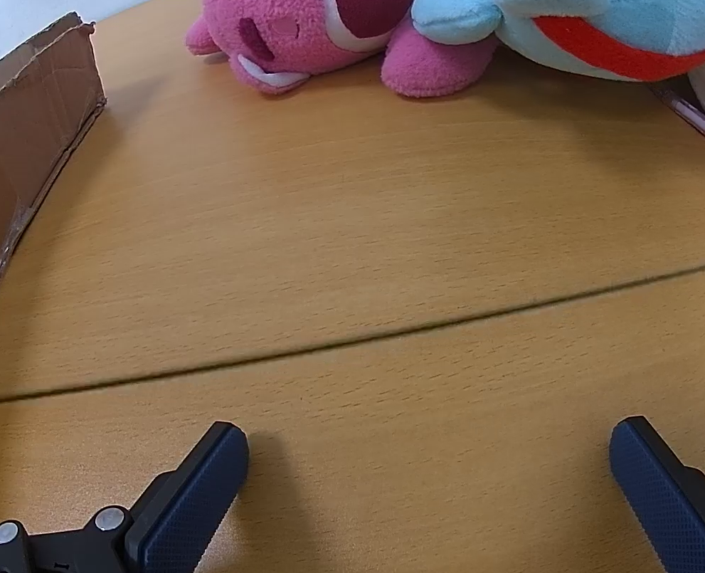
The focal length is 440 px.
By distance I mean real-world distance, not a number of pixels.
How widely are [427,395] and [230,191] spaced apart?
12.6cm

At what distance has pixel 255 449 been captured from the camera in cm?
11.7

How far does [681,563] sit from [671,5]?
0.524 feet

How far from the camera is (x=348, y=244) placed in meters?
0.158

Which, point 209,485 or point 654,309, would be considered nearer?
point 209,485

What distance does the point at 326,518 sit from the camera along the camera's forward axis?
4.02 inches

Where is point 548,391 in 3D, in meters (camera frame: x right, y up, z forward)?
(0.055, -0.030, 0.112)

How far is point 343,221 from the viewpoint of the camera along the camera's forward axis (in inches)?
6.52

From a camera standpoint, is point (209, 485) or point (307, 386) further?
point (307, 386)

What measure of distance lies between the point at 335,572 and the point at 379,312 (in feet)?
0.260

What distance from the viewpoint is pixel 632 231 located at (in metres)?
0.142

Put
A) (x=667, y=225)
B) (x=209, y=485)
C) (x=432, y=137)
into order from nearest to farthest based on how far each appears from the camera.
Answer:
(x=209, y=485) < (x=667, y=225) < (x=432, y=137)

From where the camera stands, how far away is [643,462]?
7.7 centimetres

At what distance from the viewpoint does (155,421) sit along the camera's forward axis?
0.126 meters

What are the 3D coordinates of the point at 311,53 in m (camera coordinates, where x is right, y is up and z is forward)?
(-0.027, 0.128, 0.218)

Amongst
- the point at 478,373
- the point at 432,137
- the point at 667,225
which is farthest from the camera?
the point at 432,137

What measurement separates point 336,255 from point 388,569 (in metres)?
0.104

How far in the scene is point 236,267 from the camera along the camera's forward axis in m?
0.160

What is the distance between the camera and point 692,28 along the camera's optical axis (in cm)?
9.6

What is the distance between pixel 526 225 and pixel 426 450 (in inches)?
3.56

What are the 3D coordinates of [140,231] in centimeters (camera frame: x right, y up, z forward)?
(-9.9, 2.5, 18.4)

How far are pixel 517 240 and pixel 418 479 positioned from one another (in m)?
0.090

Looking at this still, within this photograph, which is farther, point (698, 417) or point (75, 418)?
point (75, 418)
